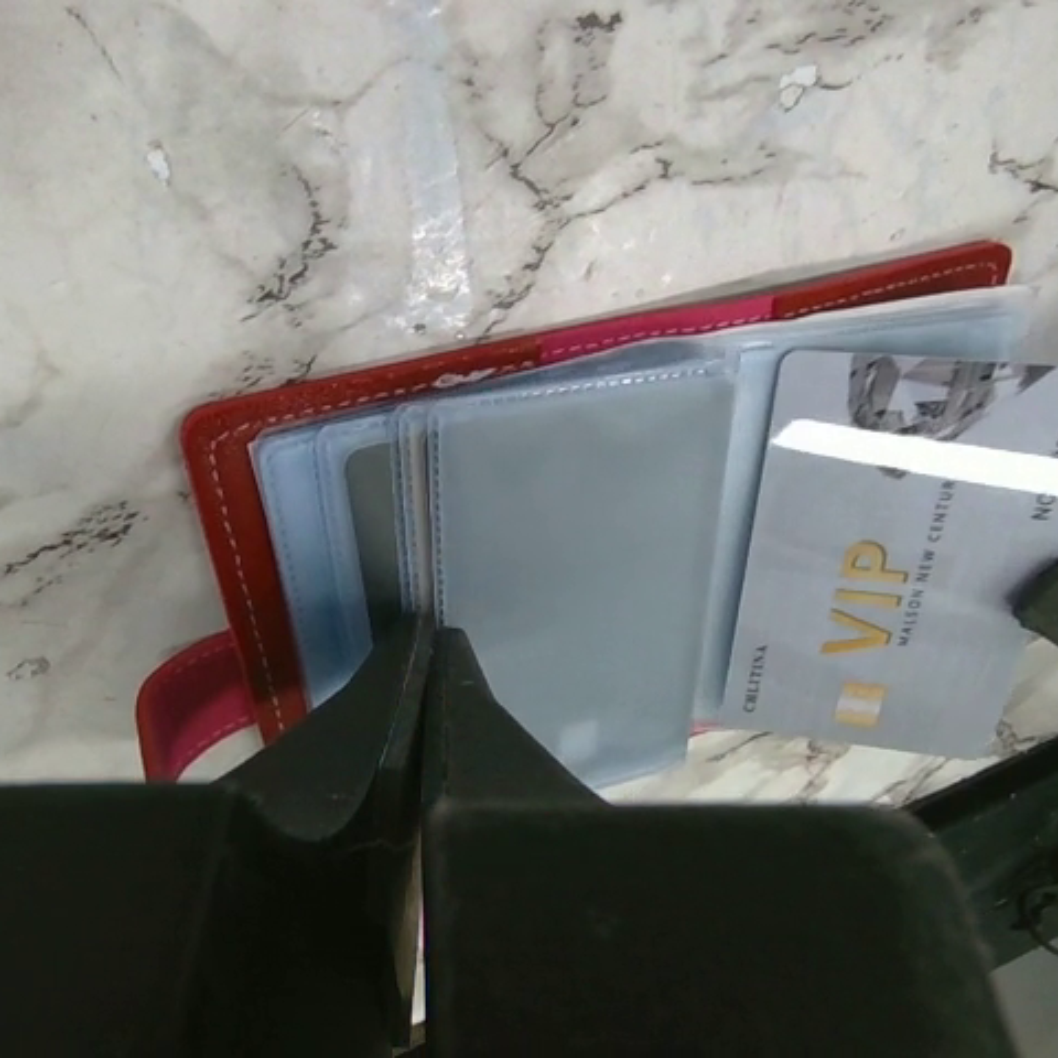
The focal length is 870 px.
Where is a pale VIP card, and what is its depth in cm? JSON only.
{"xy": [924, 486], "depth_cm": 15.5}
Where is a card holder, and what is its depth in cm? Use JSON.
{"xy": [576, 490], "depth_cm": 14.6}
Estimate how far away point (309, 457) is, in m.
0.13
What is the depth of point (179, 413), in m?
0.13
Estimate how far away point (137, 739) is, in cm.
14.4
